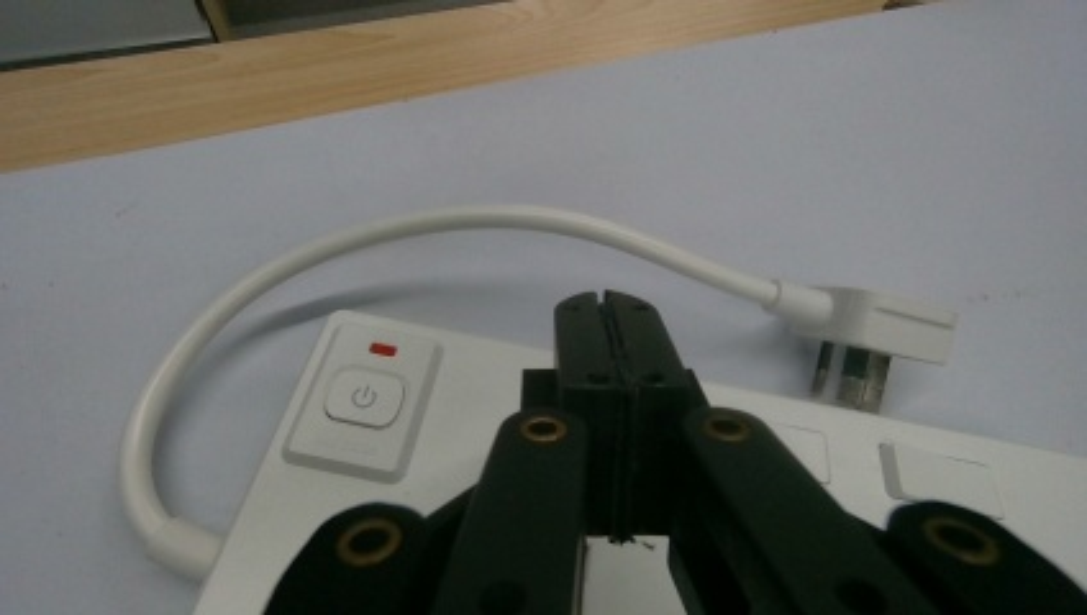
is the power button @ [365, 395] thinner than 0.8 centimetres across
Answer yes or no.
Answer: No
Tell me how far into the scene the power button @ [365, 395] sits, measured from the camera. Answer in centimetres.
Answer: Depth: 13.6 centimetres.
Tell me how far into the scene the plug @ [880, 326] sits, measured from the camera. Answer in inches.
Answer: The depth is 6.1 inches.
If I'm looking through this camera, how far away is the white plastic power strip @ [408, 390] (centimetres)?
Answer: 13.9 centimetres, roughly.
